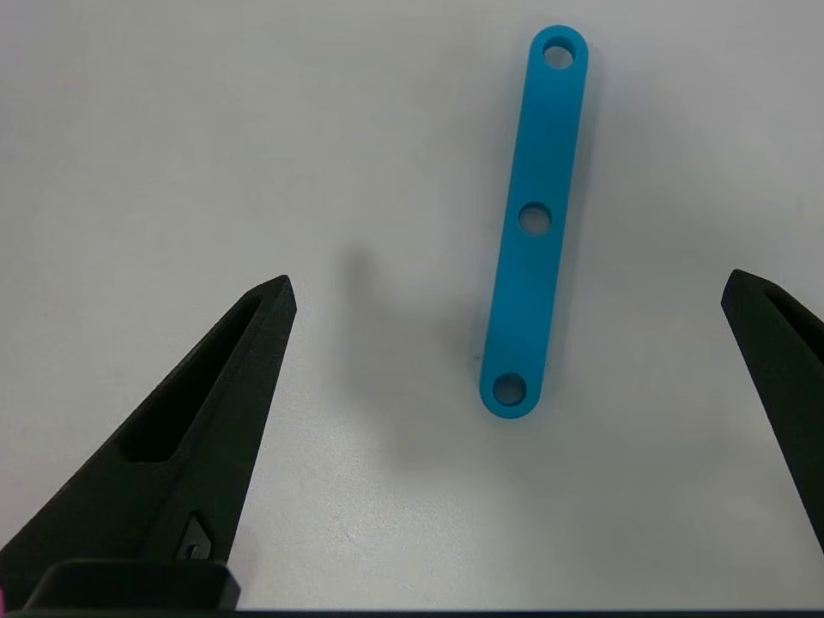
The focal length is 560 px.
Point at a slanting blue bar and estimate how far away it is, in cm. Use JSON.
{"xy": [518, 336], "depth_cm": 16.1}
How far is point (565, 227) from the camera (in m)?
0.172
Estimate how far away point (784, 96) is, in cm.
17.7
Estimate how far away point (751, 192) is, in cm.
17.4
